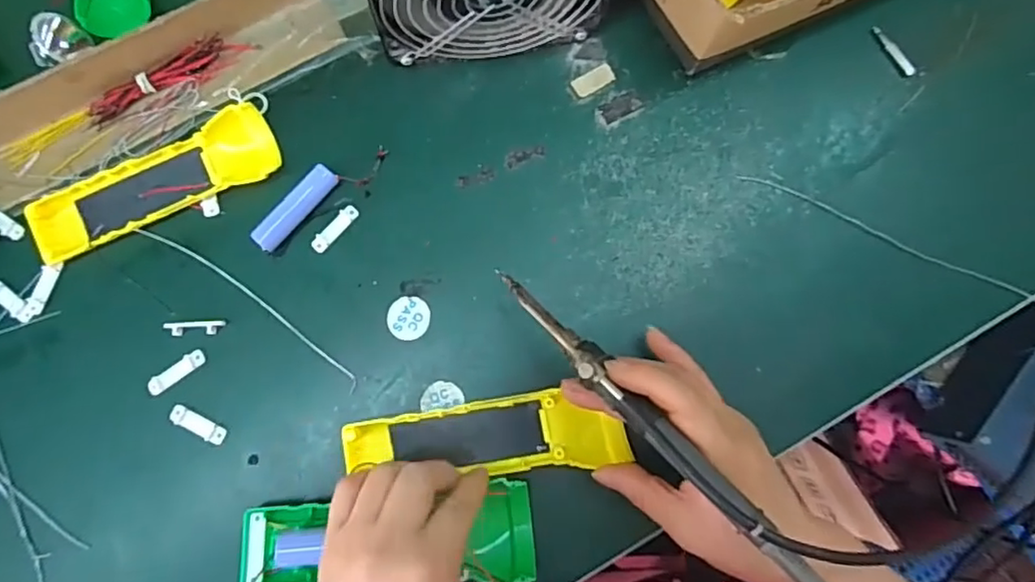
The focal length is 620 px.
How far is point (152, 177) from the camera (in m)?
0.396
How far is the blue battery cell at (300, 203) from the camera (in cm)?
40.7
